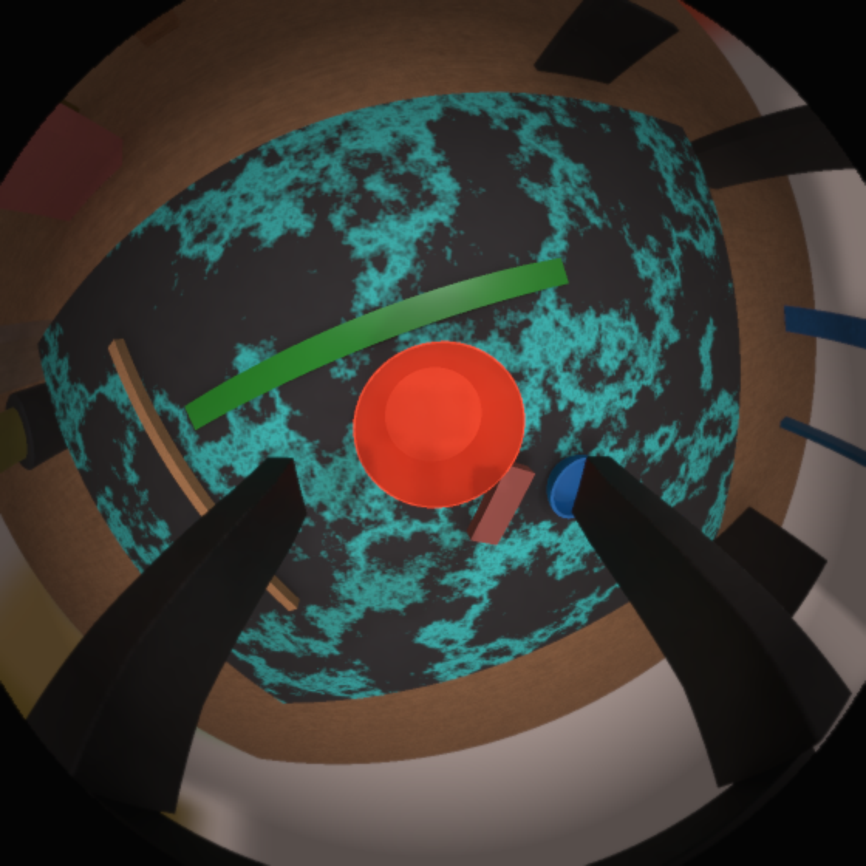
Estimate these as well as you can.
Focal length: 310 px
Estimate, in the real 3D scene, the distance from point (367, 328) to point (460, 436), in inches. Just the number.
3.4

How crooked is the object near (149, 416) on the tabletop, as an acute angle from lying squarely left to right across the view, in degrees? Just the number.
64

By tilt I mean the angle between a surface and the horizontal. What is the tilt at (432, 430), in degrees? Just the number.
0

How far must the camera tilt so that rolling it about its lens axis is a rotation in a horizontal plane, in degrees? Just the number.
20

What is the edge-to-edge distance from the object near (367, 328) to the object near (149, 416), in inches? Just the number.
1.1

